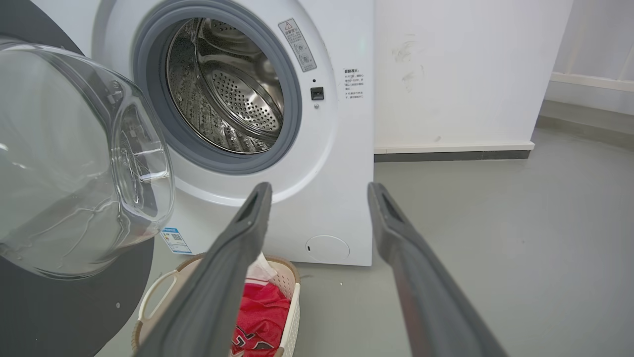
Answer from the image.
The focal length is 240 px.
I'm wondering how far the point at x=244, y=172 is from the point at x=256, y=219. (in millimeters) The distance of the point at x=256, y=219 from the point at x=244, y=172 is about 483 millimeters.
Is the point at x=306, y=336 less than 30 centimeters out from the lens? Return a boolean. False
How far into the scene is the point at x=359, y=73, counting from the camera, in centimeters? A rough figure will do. The point at x=359, y=73 has a depth from the camera of 38 centimeters.
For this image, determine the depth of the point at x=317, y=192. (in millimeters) The camera sees the point at x=317, y=192 at a depth of 531 millimeters.
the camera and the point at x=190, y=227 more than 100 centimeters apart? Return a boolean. False
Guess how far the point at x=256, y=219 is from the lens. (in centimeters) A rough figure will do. The point at x=256, y=219 lies at roughly 9 centimeters from the camera.
